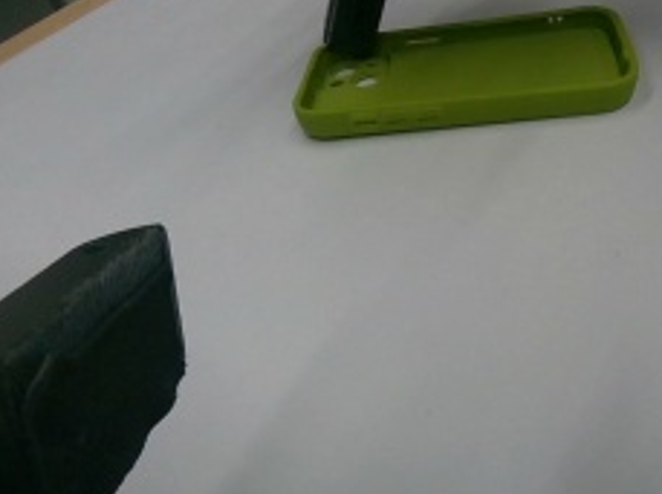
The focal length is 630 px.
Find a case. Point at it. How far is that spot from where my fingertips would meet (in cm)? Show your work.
Where the fingertips would meet: pixel (471, 292), depth ≈ 11.2 cm
Case: pixel (498, 67), depth ≈ 30.4 cm
Forward = object depth - fingertip depth = 30.4 - 11.2 = 19.2 cm
Right of the fingertips ≈ 3.0 cm
Down from the fingertips ≈ -10.6 cm
Distance = √(forward² + right² + down²) = √(19.2² + 3.0² + (-10.6)²) = 22.1 cm
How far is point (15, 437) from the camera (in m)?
0.062
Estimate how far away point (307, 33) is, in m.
0.377
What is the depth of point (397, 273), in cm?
22.5
